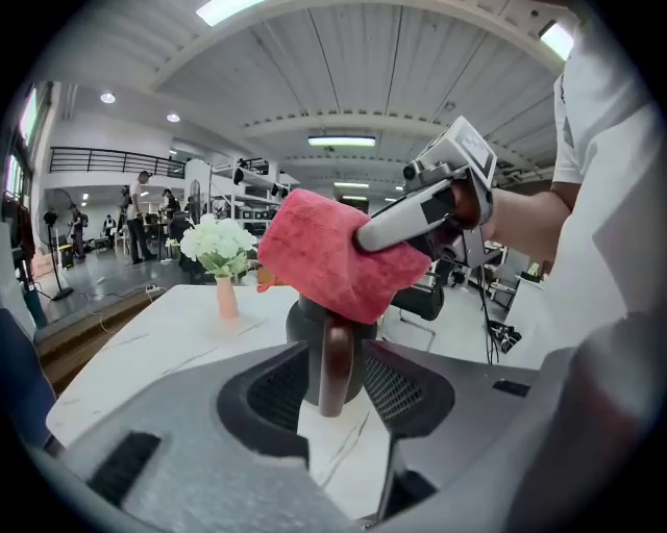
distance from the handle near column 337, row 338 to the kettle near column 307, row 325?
Approx. 0.064 m

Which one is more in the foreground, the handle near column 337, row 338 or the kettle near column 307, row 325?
The handle

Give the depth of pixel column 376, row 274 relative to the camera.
Approx. 0.138 m

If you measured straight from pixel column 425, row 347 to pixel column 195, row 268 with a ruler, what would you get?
Approx. 2.916 m

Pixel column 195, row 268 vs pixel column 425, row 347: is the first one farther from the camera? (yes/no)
Yes

